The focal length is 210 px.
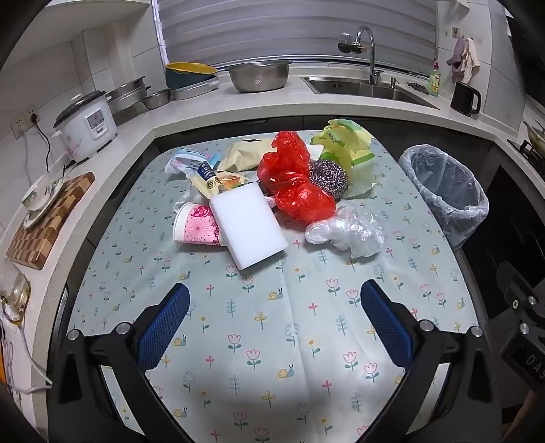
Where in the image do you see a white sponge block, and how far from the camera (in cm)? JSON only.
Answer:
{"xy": [248, 225], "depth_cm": 26.1}

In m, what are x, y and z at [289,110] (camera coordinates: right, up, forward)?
(0.048, 0.328, 0.563)

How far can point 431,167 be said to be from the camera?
0.46 m

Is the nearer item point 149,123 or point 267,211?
point 267,211

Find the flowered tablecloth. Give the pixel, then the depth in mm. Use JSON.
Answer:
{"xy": [266, 341], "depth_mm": 210}

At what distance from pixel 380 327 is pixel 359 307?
16.1cm

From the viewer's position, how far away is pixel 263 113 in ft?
1.86

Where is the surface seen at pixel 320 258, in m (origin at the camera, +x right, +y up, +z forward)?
(0.064, -0.050, 0.277)

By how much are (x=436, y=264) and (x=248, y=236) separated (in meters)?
0.28

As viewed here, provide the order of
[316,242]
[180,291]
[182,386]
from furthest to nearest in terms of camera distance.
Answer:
[316,242] > [182,386] > [180,291]

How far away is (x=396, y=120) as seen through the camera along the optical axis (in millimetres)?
565

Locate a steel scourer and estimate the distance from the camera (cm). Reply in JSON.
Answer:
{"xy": [329, 177], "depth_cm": 33.0}

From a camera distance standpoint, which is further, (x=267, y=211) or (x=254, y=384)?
(x=267, y=211)

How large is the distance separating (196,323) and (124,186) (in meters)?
0.43

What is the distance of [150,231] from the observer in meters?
0.35

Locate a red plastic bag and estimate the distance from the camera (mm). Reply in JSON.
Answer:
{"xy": [293, 181], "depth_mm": 293}

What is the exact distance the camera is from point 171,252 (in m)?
0.31

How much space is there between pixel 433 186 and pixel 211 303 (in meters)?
0.65

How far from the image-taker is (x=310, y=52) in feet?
2.80

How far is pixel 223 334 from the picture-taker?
21.9cm

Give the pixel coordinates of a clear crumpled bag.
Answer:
(347, 232)

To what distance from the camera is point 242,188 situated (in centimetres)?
27.3

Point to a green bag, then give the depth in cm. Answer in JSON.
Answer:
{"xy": [347, 147], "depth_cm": 32.1}
